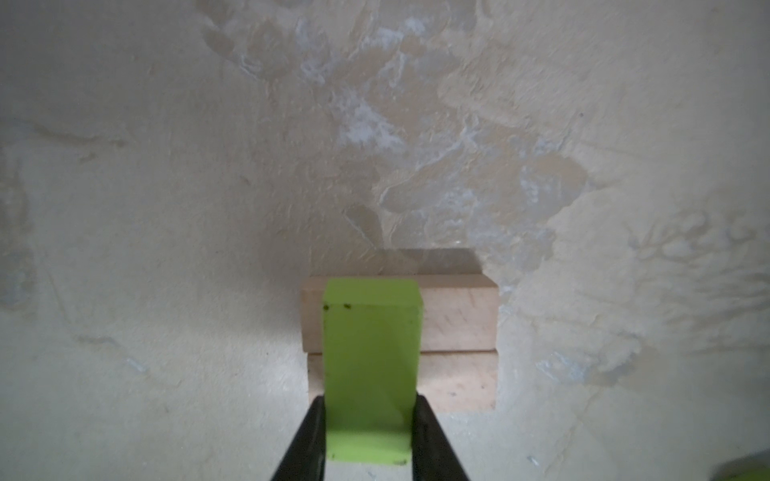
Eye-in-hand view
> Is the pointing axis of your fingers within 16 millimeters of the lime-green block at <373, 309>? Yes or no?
No
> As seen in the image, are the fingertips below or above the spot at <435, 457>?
Above
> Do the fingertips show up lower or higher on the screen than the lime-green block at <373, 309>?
Lower
